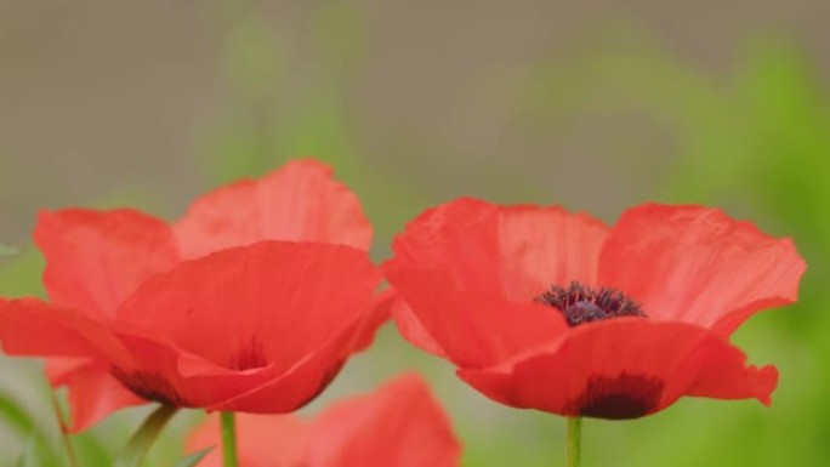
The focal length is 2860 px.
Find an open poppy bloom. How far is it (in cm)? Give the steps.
Pixel: (590, 301)
Endpoints: (397, 290), (790, 301)
Size in the image = √((790 − 397)² + (301 − 290)²) = 393 px
Physical size ≈ 11.6 cm
Distance = focal length × physical size / size in the image = 2860 × 11.6 / 393 = 84.4 cm
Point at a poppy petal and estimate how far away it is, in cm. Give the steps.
Pixel: (625, 371)
Endpoints: (460, 376), (773, 369)
Size in the image = √((773 − 460)² + (376 − 369)²) = 313 px
Physical size ≈ 8.8 cm
Distance = focal length × physical size / size in the image = 2860 × 8.8 / 313 = 80.4 cm
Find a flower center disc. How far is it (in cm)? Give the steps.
Pixel: (589, 303)
Endpoints: (535, 299), (644, 313)
Size in the image = √((644 − 535)² + (313 − 299)²) = 110 px
Physical size ≈ 3.5 cm
Distance = focal length × physical size / size in the image = 2860 × 3.5 / 110 = 91.0 cm
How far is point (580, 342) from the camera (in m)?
0.79
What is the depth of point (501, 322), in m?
0.80
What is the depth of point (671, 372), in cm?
81.0
